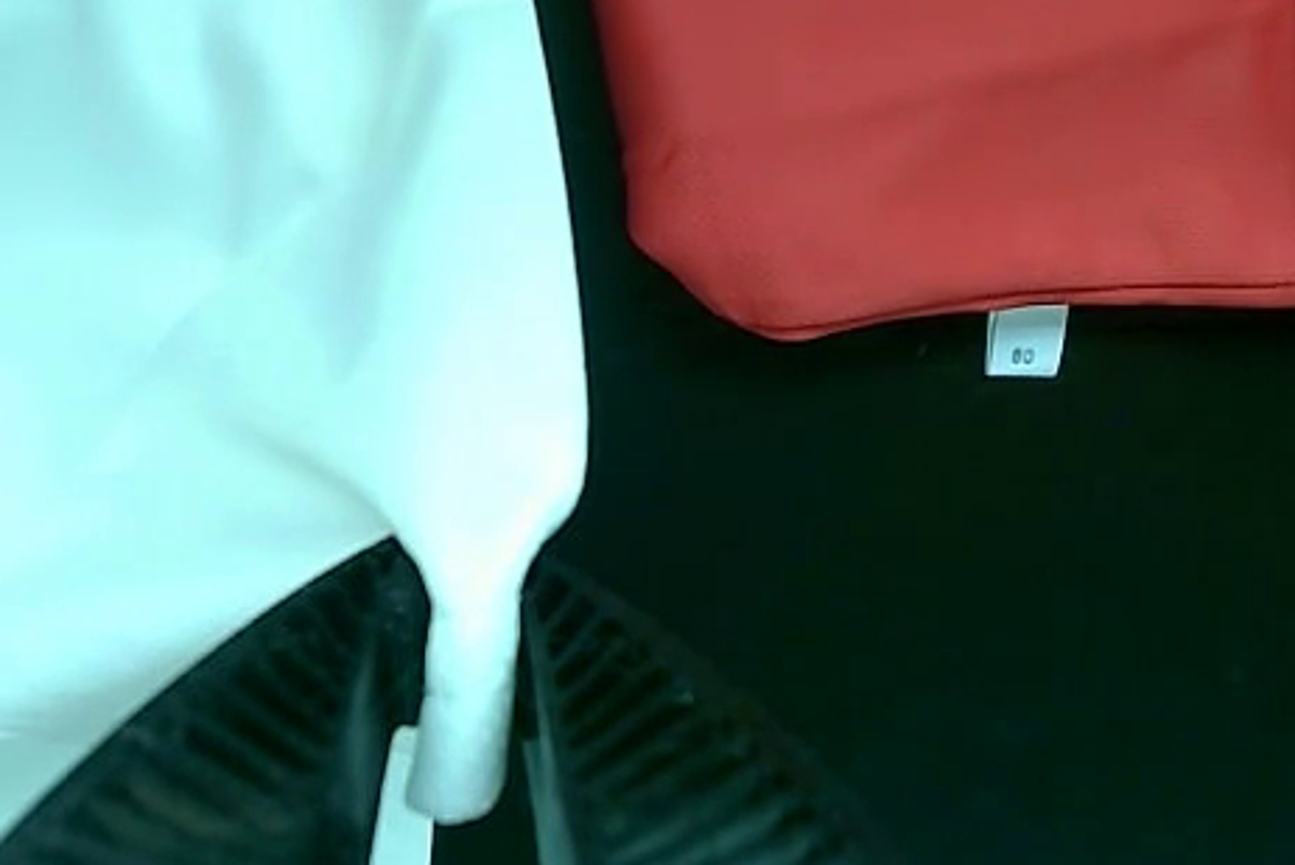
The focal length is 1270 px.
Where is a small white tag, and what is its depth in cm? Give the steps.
Location: (1016, 337)
Edge pixels: (985, 342), (1064, 342)
Apparent span = 1064 - 985 = 79 px
Physical span ≈ 1.5 cm
Depth = focal length * physical span / apparent span = 1270 * 1.5 / 79 = 24.1 cm
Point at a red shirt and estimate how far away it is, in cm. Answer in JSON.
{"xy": [963, 20], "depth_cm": 21.7}
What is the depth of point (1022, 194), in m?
0.222
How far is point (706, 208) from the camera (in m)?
0.218
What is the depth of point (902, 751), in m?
0.256
